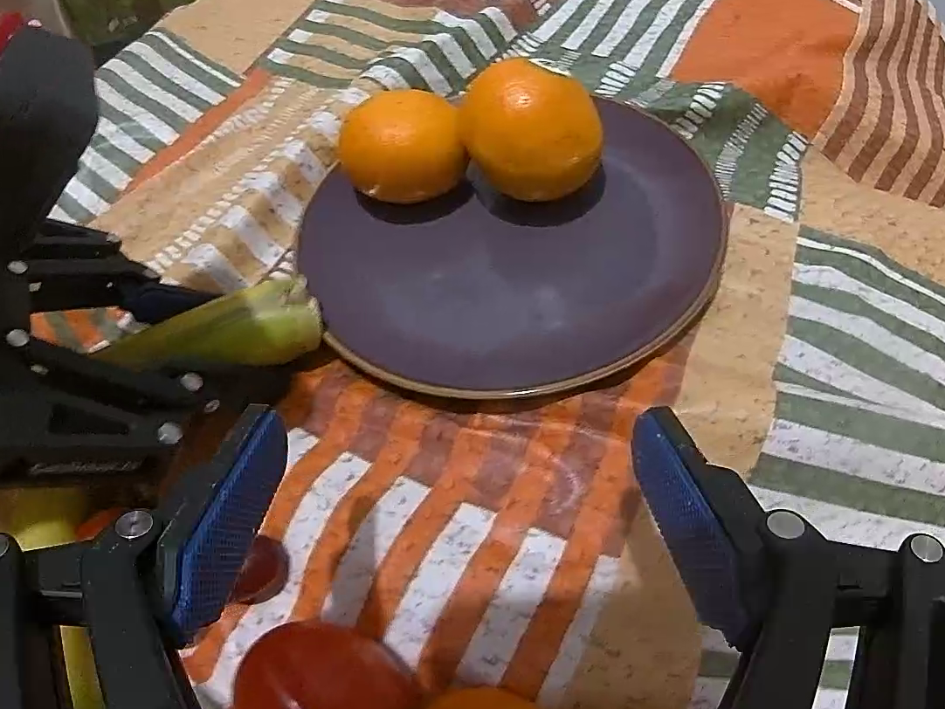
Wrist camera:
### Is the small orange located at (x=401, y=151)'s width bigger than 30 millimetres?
yes

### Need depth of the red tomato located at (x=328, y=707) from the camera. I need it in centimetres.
9.7 centimetres

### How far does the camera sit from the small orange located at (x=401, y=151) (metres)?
0.237 metres

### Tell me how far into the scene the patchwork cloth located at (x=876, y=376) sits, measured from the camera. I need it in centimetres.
16.5 centimetres

